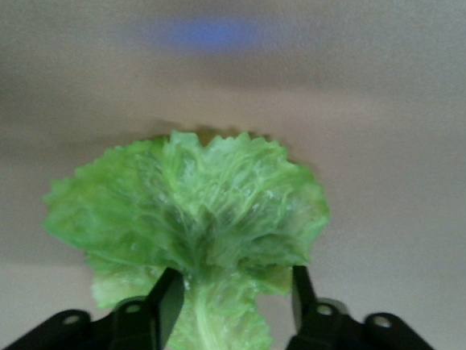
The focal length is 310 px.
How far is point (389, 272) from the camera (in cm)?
17.1
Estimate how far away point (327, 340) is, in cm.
9.3
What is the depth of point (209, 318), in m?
0.135
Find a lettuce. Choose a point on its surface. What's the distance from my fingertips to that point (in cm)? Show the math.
Where the fingertips would meet: at (239, 281), depth ≈ 16.4 cm
Lettuce: at (224, 212), depth ≈ 12.2 cm
Forward = object depth − fingertip depth = 12.2 − 16.4 = -4.2 cm
Right of the fingertips ≈ -0.3 cm
Down from the fingertips ≈ -4.2 cm
Distance = √(forward² + right² + down²) = √((-4.2)² + (-0.3)² + (-4.2)²) = 5.9 cm
